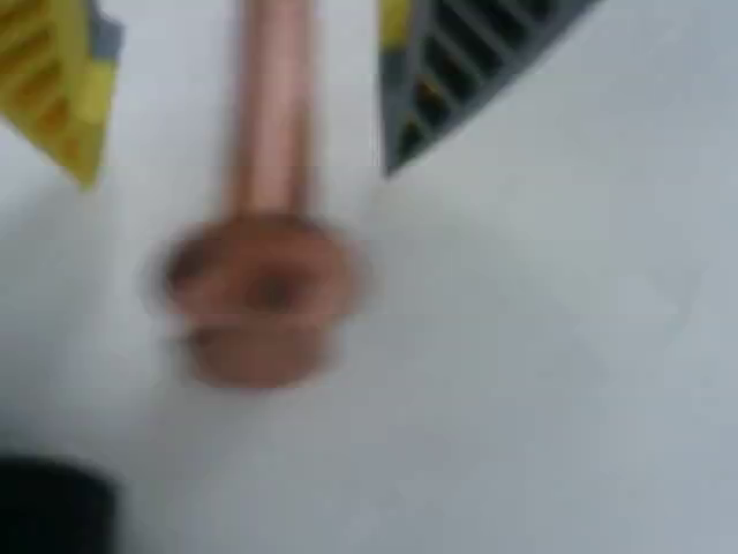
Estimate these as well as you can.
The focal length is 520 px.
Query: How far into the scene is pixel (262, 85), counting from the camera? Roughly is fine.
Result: I'd estimate 106 mm.
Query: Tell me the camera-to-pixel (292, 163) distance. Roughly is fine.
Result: It's roughly 112 mm from the lens.
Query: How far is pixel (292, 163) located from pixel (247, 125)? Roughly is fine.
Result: Approximately 12 mm.
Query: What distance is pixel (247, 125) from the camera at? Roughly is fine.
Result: Its depth is about 109 mm.
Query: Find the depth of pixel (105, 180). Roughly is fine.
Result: That's 117 mm.
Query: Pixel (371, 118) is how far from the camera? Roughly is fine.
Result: The depth is 110 mm.
